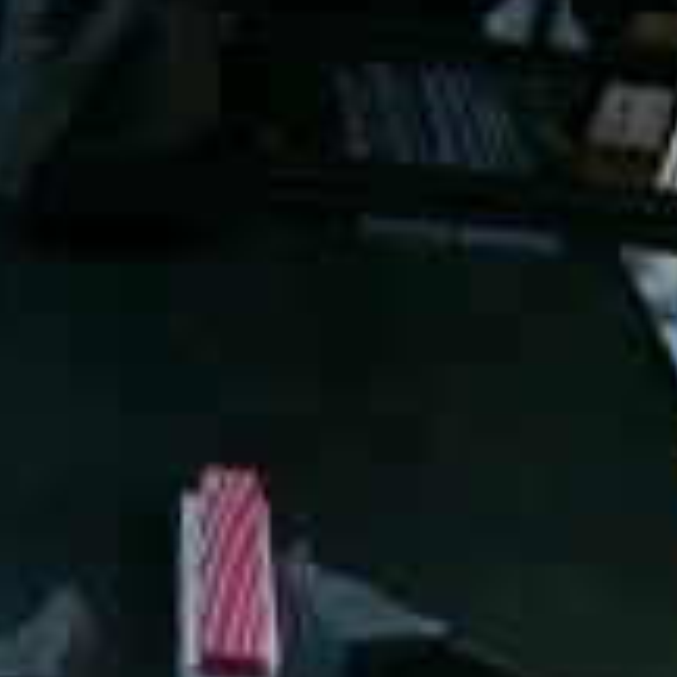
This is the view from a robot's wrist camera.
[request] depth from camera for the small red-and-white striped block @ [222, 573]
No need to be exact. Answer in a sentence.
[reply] The distance from the camera to the small red-and-white striped block @ [222, 573] comes out to 38 centimeters.
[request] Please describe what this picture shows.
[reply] The picture shows a dimly lit, dark surface with a red-and-white striped block-like object near the bottom, pale gripper fingers at the lower edge, and assorted items in the shadowed background.
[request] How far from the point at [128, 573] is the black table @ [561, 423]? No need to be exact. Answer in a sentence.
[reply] The distance from the black table @ [561, 423] to the point at [128, 573] is 24 centimeters.
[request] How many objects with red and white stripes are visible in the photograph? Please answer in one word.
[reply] One
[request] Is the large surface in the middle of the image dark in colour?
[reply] Yes, the large surface is dark in colour.
